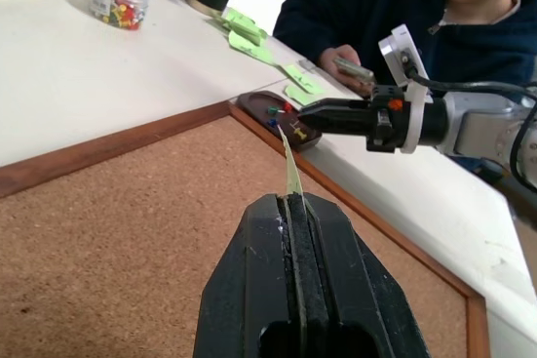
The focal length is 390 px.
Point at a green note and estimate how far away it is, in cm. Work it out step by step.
Position in the image: (305, 82)
Endpoints: (287, 65), (318, 93)
Apparent span = √((318 − 287)² + (93 − 65)²) = 42 px
Physical span ≈ 7.1 cm
Depth = focal length × physical span / apparent span = 390 × 7.1 / 42 = 65.9 cm
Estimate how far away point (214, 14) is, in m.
0.631
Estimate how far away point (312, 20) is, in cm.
84.2
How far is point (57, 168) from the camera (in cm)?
21.5
